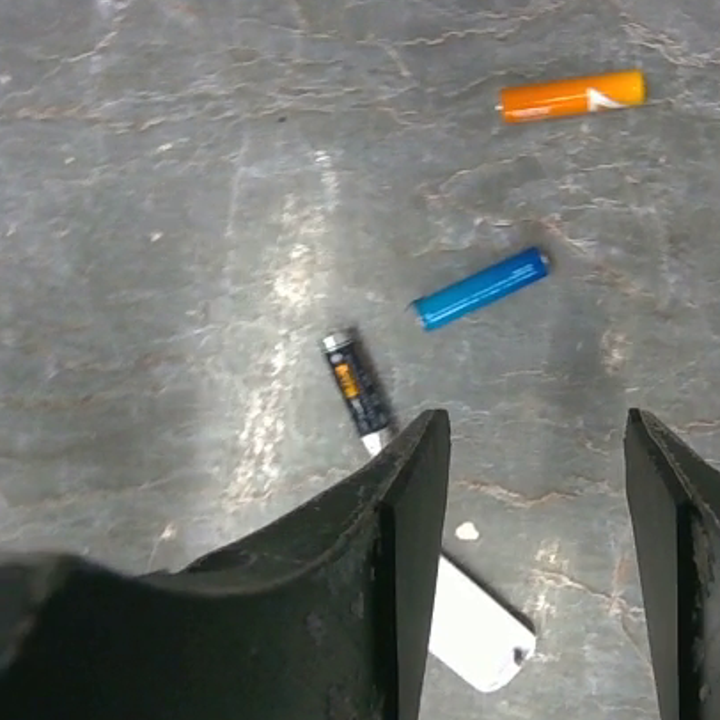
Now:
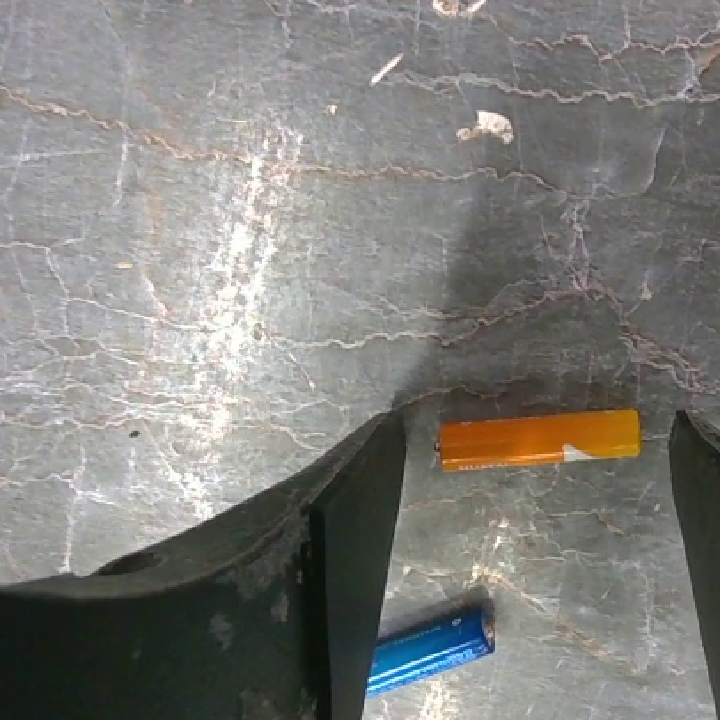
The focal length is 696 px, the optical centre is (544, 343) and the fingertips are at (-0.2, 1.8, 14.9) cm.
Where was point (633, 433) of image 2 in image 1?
[639, 86]
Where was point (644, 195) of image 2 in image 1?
out of view
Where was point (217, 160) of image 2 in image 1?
out of view
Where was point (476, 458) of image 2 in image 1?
[526, 105]
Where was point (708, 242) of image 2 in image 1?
out of view
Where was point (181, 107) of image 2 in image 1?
out of view
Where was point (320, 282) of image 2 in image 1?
out of view
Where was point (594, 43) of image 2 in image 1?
out of view
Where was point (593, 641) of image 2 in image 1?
[624, 279]
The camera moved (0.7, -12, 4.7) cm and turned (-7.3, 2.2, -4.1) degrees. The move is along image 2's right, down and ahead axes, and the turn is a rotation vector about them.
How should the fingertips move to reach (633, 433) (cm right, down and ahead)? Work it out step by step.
Same point in image 1: (639, 86)
Lens distortion: small
Without the rotation = (639, 86) rotated by (7.3, -2.2, 4.1) degrees = (639, -12)
Disparity in y = -12 − 433 = -445 px
Pixels from centre = -12 − 343 = -355 px
Depth = (focal length × move down − pixels from centre × move ahead) ÷ disparity = (696 × (-12) − (-355) × 4.7) ÷ (-445) = (-8352 − (-1668.5)) ÷ (-445) = -6683.5 ÷ (-445) = 15.0 cm
Right of the camera = (x − centre x) × depth ÷ focal length = (633 − 544) × 15.0 ÷ 696 = 1.9 cm
Down from the camera = (y − centre y) × depth ÷ focal length = (433 − 343) × 15.0 ÷ 696 = 1.9 cm
Offset = (right, down, depth) − fingertips = (1.9, 1.9, 15.0) − (-0.2, 1.8, 14.9) = (2.1, 0.1, 0.1) cm
Between the fingers? maybe
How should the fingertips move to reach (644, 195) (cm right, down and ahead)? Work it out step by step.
Same point in image 1: out of view, so can't triangulate
Depth ≈ 14.3 cm
Right of the camera = (x − centre x) × depth ÷ focal length = (644 − 544) × 14.3 ÷ 696 = 2.1 cm
Down from the camera = (y − centre y) × depth ÷ focal length = (195 − 343) × 14.3 ÷ 696 = -3.0 cm
Offset = (right, down, depth) − fingertips = (2.1, -3.0, 14.3) − (-0.2, 1.8, 14.9) = (2.3, -4.8, -0.6) cm
Between the fingers? no
